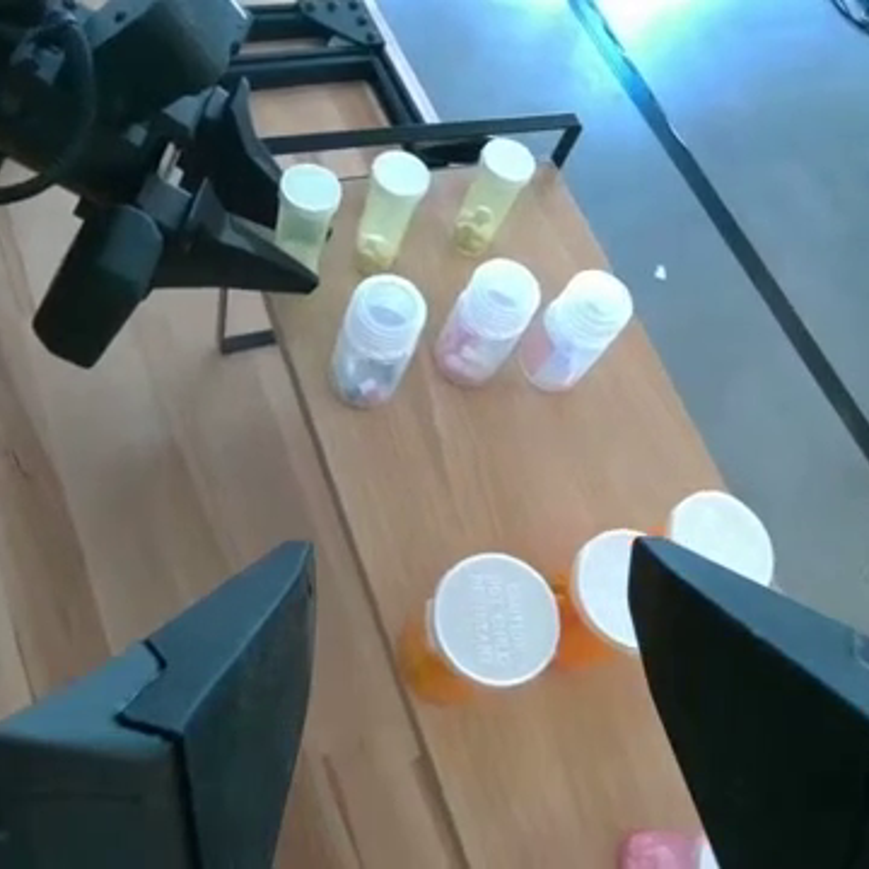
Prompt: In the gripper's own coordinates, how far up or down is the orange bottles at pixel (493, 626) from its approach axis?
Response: 3.9 in down

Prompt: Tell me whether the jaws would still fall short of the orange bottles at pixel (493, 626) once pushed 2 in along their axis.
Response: yes

